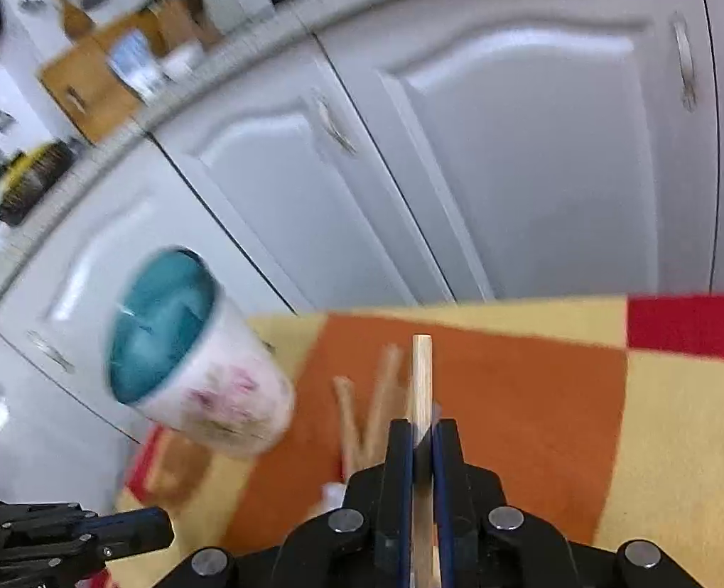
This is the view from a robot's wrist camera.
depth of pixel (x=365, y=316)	39 centimetres.
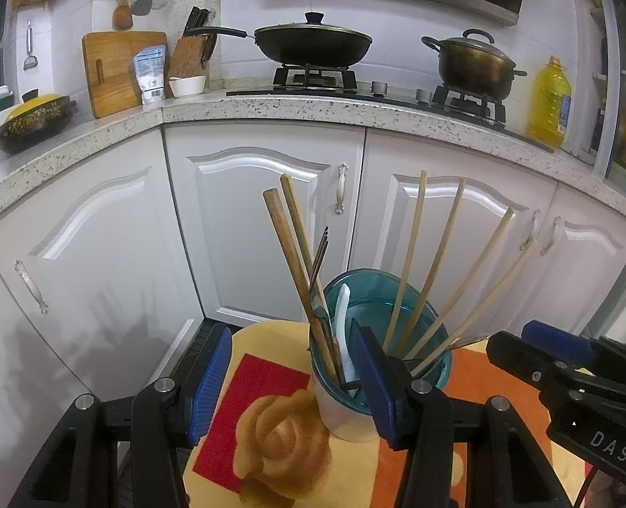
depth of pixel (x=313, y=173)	56 centimetres.
